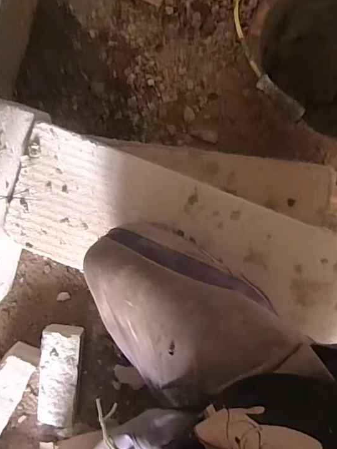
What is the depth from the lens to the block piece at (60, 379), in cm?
80.7
